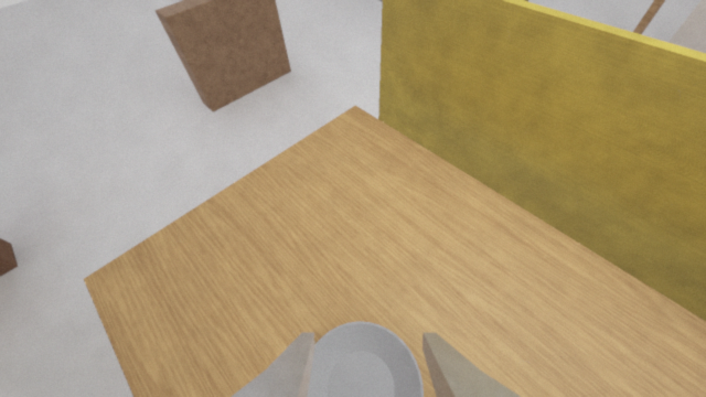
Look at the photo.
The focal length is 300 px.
Measured in 3D, the distance from the surface at [150, 247] to the plate at [363, 364] is seventeen inches.
The camera's distance to the plate at [363, 364] comes out to sixteen inches.
Seen from the camera, the surface at [150, 247] lies at a depth of twenty-one inches.
The segment joining the surface at [56, 387] and the surface at [0, 233] has a length of thirty-three inches.
The distance separating the surface at [333, 318] and the surface at [631, 290] is roughly eighteen inches.
distance from the surface at [241, 29] to the surface at [687, 159] is roughly seventy-one inches
Along the optical axis, the surface at [241, 29] is offset behind the surface at [56, 387] by twenty-five inches.
